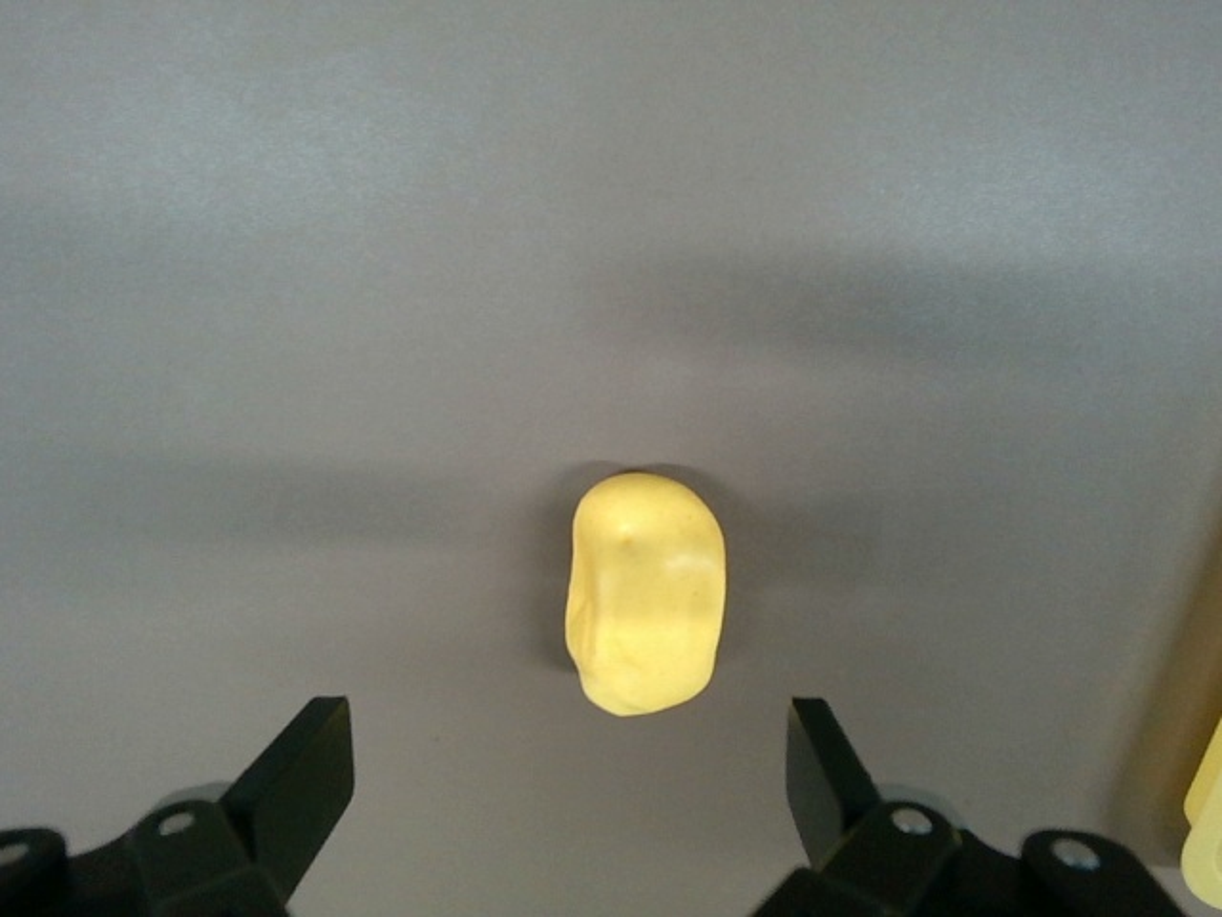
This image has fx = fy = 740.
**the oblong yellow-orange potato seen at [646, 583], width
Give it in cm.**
roughly 5.8 centimetres

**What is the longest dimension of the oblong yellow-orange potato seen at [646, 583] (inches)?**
roughly 3.4 inches

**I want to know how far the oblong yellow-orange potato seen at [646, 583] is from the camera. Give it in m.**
roughly 0.251 metres

